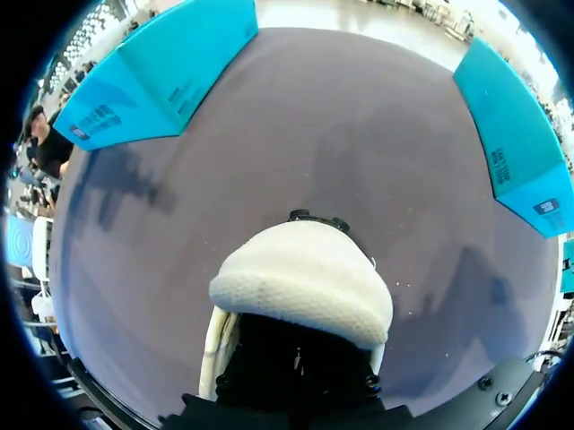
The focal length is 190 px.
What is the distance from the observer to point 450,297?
0.429ft

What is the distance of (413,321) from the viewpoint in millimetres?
129

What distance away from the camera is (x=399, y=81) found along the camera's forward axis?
18.8cm

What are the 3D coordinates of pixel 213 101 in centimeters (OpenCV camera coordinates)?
(-10.7, -14.7, 18.2)

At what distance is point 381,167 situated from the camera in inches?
6.22

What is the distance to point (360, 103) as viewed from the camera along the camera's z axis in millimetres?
176

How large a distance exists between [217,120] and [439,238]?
0.851 feet

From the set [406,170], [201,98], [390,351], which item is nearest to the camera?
[390,351]

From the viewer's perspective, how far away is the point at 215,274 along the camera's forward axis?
14.2 centimetres

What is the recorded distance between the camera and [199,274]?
0.142m

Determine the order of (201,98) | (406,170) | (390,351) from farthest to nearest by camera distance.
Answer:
(201,98) > (406,170) > (390,351)

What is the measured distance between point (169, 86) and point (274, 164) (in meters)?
0.145

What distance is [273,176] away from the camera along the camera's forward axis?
15.8 centimetres

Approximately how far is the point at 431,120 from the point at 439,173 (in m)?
0.082

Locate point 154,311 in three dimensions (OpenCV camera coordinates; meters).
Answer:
(-0.148, 0.093, 0.133)

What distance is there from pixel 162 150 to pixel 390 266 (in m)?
0.268

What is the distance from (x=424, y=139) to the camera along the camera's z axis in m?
0.166

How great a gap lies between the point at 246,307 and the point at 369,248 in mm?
120

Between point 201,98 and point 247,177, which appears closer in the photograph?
point 247,177

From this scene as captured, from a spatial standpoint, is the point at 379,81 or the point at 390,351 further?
the point at 379,81

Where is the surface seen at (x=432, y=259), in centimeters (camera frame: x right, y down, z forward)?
(12.2, 3.6, 14.0)

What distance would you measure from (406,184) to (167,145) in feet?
0.865

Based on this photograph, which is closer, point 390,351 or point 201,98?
point 390,351
